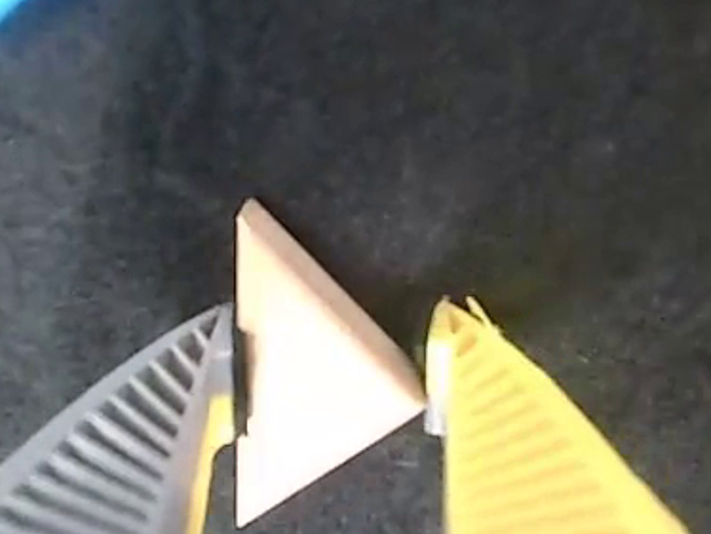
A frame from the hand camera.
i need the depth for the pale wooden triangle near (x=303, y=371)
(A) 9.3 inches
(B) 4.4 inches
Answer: (B) 4.4 inches
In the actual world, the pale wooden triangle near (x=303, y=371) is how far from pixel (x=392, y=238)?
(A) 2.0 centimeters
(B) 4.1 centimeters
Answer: (A) 2.0 centimeters
